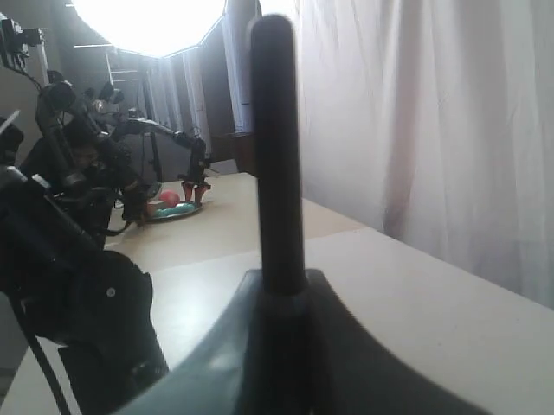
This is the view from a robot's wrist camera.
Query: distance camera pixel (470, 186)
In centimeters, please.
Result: The camera sees pixel (470, 186) at a depth of 91.0 cm.
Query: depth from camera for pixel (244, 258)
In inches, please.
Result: Pixel (244, 258) has a depth from the camera of 39.9 in.
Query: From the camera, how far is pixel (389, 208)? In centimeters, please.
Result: The camera sees pixel (389, 208) at a depth of 123.4 cm.
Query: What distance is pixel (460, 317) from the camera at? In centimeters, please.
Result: Relative to the camera, pixel (460, 317) sits at a depth of 64.3 cm.
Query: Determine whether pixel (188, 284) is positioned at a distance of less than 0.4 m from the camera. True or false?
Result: false
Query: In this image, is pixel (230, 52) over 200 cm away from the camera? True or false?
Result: true
